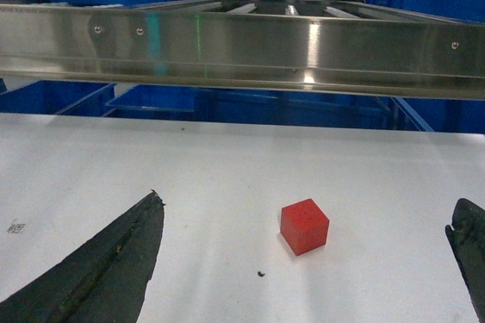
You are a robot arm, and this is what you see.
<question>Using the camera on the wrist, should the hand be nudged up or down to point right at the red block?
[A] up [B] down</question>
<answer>[B]</answer>
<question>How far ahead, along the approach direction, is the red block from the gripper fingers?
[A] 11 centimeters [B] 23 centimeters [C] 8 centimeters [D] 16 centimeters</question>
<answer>[D]</answer>
